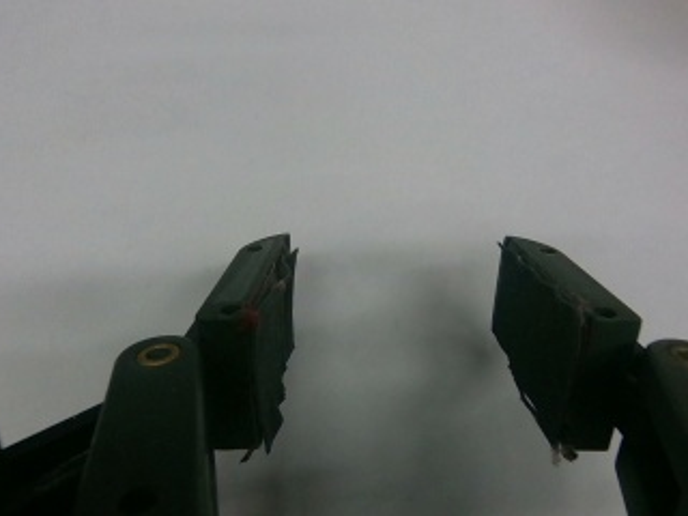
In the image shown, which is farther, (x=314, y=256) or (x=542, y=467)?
(x=314, y=256)

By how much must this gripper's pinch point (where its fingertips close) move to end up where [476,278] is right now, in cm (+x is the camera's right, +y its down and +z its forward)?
(2.4, -0.2, 1.3)

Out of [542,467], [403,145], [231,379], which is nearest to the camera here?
[231,379]

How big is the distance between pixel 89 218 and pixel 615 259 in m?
0.149

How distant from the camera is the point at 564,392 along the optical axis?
0.070 m

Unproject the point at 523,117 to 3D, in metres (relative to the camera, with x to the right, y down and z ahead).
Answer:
(0.063, -0.049, 0.161)

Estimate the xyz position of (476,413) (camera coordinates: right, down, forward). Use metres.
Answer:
(0.031, 0.036, 0.108)

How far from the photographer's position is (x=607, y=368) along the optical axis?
6.7cm

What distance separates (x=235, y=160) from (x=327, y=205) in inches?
1.31

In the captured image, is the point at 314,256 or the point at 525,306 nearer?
the point at 525,306

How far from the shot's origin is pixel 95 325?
11.5cm

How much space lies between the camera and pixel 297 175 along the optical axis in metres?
0.142

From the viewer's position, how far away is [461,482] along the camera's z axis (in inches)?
3.93

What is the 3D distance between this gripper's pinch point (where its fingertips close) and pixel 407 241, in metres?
0.023

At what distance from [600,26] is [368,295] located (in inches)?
6.47

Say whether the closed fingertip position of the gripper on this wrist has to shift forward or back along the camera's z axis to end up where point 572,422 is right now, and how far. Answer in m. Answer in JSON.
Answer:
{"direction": "back", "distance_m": 0.043}

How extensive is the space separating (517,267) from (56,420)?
0.101 m

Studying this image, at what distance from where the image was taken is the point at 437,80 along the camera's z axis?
0.170 m

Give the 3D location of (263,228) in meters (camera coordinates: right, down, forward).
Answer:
(-0.023, -0.008, 0.132)

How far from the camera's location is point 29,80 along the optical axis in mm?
159

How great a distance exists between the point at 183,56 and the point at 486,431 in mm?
158

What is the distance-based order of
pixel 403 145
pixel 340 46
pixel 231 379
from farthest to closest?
pixel 340 46 > pixel 403 145 > pixel 231 379

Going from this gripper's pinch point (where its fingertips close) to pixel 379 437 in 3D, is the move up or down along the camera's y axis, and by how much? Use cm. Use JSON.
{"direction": "down", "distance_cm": 3.3}

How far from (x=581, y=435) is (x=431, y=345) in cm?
4.8

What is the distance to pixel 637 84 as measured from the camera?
174 mm

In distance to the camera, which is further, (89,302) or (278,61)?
(278,61)

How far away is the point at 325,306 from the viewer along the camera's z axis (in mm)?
120
